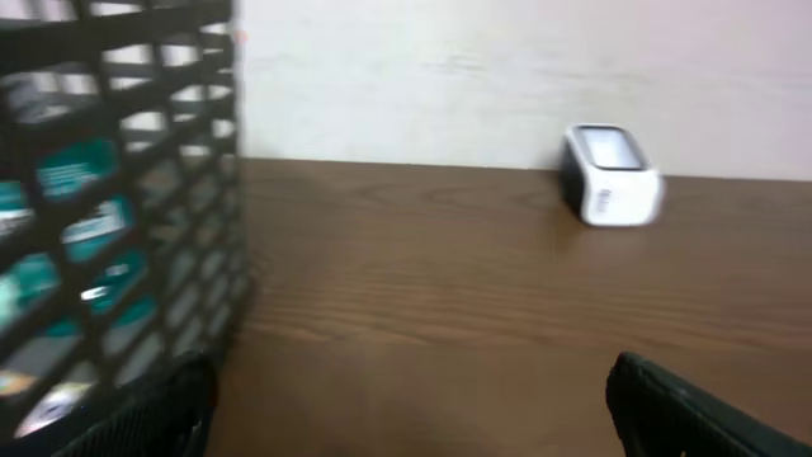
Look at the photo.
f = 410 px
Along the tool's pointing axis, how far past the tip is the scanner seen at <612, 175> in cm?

~37.3 cm

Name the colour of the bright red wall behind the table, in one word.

White

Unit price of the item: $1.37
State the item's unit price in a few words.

$1.37 per unit

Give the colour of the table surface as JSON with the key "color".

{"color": "brown"}

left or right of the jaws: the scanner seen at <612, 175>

Right

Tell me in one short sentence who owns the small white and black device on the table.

The photo can't show who owns it.

